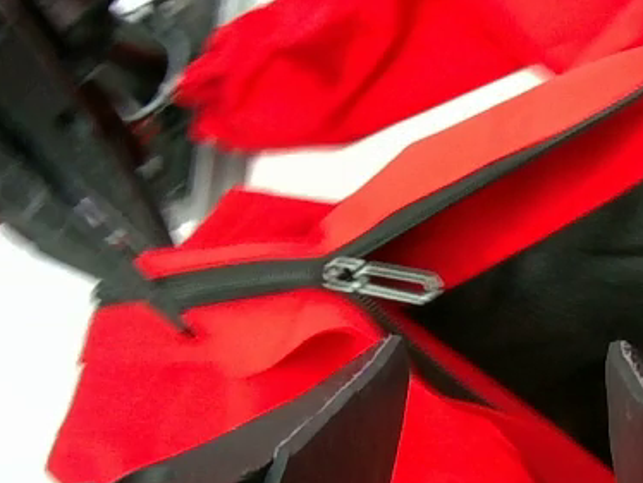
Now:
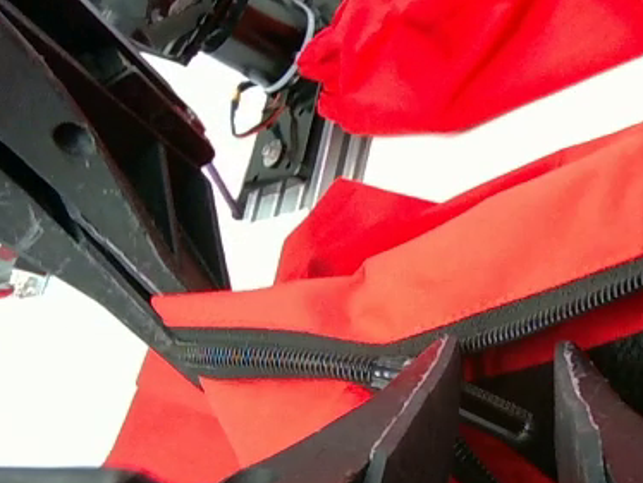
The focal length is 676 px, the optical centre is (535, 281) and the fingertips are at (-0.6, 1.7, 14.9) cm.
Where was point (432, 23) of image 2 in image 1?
[316, 55]
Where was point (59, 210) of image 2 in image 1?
[58, 185]
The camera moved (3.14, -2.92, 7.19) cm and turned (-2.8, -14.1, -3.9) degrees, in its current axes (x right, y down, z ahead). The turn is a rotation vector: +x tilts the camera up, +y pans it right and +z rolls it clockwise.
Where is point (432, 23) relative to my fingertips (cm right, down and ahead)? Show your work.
Match in image 1: (316, 55)
Lens distortion: small
With the camera's turn undone = (316, 55) rotated by (2.8, 14.1, 3.9) degrees = (503, 20)
Disparity in x = 503 - 432 = 71 px
Pixels from centre = 503 - 535 = -32 px
Depth = (focal length × move right - pixels from centre × move ahead) / disparity = (676 × 3.14 - (-32) × 7.19) / 71 = (2122.64 - (-230.08)) / 71 = 2352.72 / 71 = 33.1 cm
Right of the camera ≈ -5.1 cm
Down from the camera ≈ -12.8 cm
Offset = (right, down, depth) - fingertips = (-5.1, -12.8, 33.1) - (-0.6, 1.7, 14.9) = (-4.5, -14.5, 18.2) cm
Would closing now pinch that exact spot? no
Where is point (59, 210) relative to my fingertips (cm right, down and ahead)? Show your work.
Match in image 1: (58, 185)
Lens distortion: small
With the camera's turn undone = (58, 185) rotated by (2.8, 14.1, 3.9) degrees = (279, 142)
Disparity in x = 279 - 59 = 220 px
Pixels from centre = 279 - 535 = -256 px
Depth = (focal length × move right - pixels from centre × move ahead) / disparity = (676 × 3.14 - (-256) × 7.19) / 220 = (2122.64 - (-1840.64)) / 220 = 3963.28 / 220 = 18.0 cm
Right of the camera ≈ -12.9 cm
Down from the camera ≈ -1.9 cm
Offset = (right, down, depth) - fingertips = (-12.9, -1.9, 18.0) - (-0.6, 1.7, 14.9) = (-12.3, -3.6, 3.1) cm
Would closing now pinch that exact spot? no
